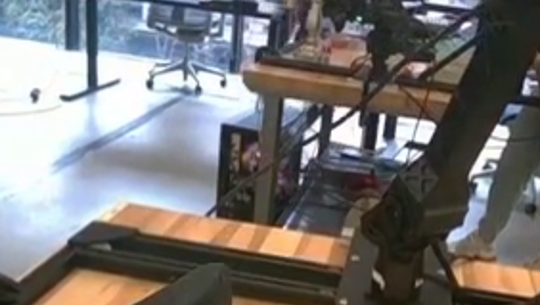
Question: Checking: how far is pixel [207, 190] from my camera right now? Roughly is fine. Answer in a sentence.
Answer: From the lens, pixel [207, 190] is about 3.2m away.

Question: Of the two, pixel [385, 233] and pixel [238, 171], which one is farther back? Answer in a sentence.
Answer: Looking at pixel [385, 233] and pixel [238, 171], the one further back is pixel [238, 171].

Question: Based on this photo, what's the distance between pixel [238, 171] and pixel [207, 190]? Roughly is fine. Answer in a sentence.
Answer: Pixel [238, 171] and pixel [207, 190] sit about 0.5m from each other.

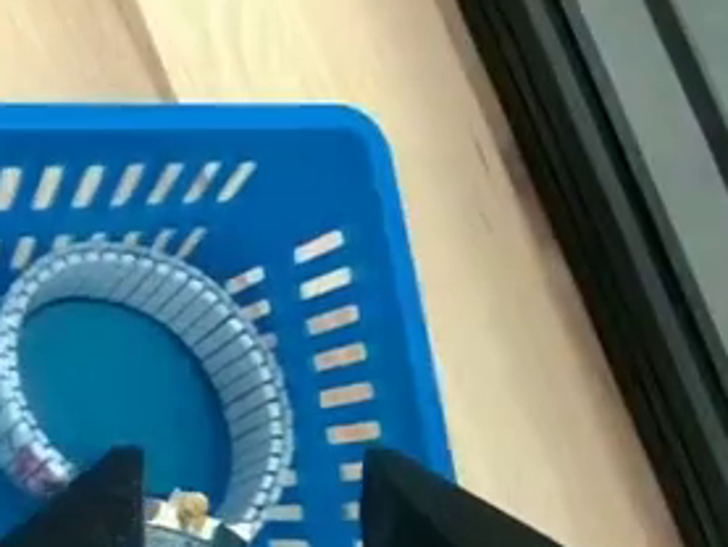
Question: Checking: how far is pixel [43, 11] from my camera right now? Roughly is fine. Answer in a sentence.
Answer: From the lens, pixel [43, 11] is about 0.2m away.

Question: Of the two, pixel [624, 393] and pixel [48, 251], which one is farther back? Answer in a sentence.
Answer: Looking at pixel [624, 393] and pixel [48, 251], the one further back is pixel [624, 393].

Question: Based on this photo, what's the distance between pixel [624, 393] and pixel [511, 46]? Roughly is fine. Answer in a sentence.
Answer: Pixel [624, 393] and pixel [511, 46] sit about 0.1m from each other.

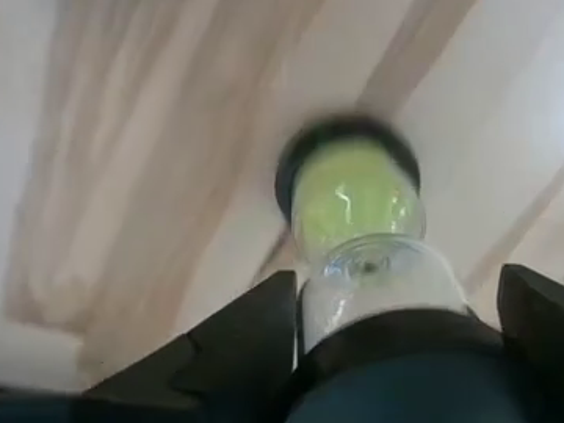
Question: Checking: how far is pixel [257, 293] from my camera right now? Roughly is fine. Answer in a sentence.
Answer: From the lens, pixel [257, 293] is about 0.1m away.

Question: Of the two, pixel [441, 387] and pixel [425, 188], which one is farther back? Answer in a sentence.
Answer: Looking at pixel [441, 387] and pixel [425, 188], the one further back is pixel [425, 188].

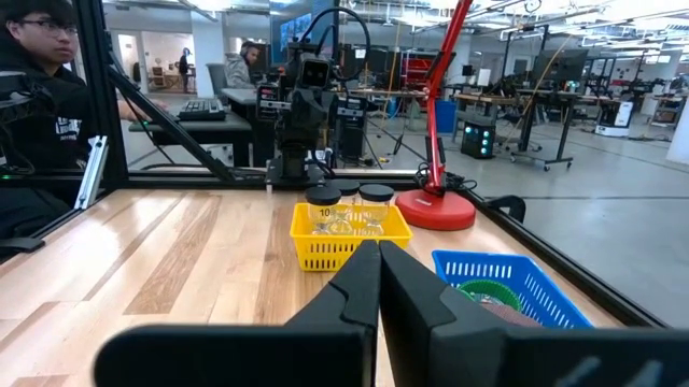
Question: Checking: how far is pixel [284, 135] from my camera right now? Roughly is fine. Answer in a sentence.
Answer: From the lens, pixel [284, 135] is about 0.7m away.

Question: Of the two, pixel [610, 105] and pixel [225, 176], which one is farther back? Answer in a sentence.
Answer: Looking at pixel [610, 105] and pixel [225, 176], the one further back is pixel [610, 105].

